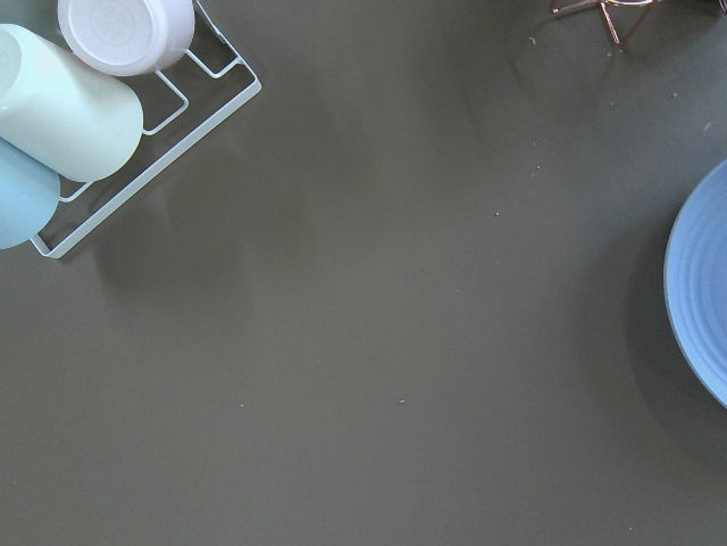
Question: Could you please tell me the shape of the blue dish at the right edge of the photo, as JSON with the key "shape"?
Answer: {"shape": "round"}

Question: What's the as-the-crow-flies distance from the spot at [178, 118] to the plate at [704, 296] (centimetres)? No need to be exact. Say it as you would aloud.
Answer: forty-four centimetres

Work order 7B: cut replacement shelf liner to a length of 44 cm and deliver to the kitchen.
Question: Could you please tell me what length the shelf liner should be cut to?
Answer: 44 cm

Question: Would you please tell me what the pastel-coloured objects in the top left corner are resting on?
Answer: They are resting on a white wire rack.

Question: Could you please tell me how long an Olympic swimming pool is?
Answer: An Olympic swimming pool is 50 metres long.

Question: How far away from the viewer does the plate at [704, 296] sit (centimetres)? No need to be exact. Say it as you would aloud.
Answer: thirty-nine centimetres

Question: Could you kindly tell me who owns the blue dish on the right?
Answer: Can't tell from the photo.

